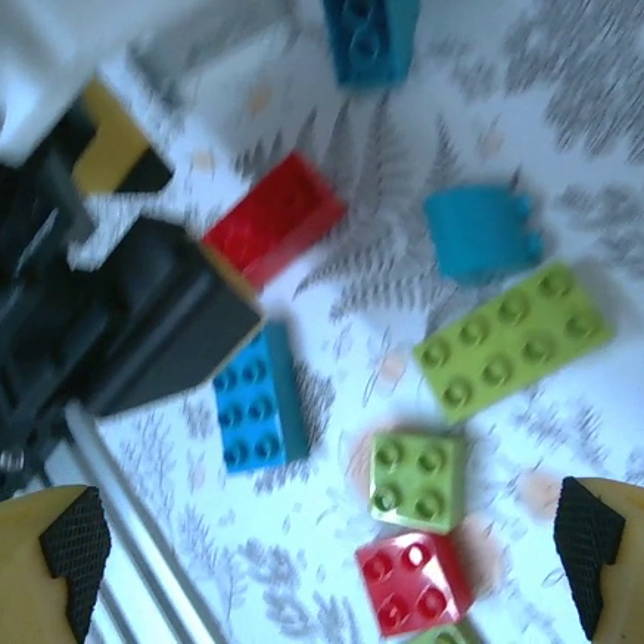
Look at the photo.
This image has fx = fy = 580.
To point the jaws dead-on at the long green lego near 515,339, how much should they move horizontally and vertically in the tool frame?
66 mm to the right / 28 mm down
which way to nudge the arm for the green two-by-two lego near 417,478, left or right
Right
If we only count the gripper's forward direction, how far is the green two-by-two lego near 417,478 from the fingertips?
~90 mm
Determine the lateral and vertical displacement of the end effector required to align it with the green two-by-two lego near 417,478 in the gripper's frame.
34 mm to the right / 78 mm down
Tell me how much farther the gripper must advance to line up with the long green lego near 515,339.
~104 mm
